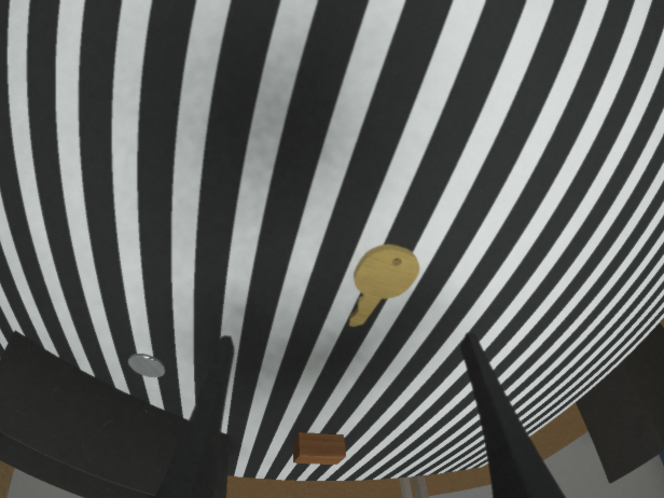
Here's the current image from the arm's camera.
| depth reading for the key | 5.5 inches |
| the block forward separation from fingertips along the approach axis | 1.1 inches |
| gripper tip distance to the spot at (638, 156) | 6.2 inches |
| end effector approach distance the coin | 1.2 inches |
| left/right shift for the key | 0.6 inches right |
